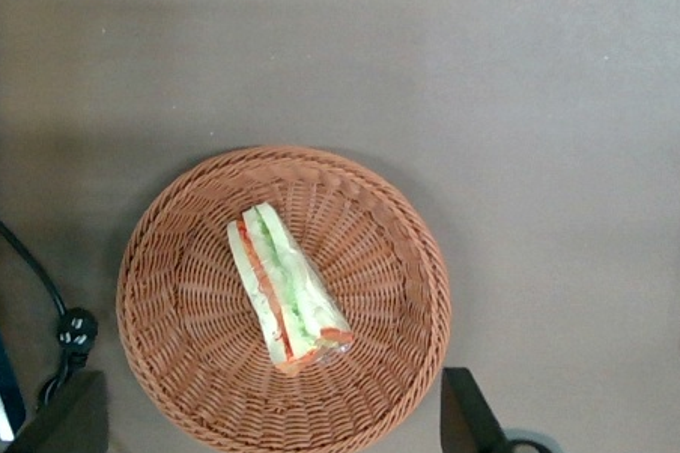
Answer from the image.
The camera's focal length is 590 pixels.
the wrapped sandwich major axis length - 140 mm
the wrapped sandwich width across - 59 mm
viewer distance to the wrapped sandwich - 476 mm
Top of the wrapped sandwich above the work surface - 92 mm
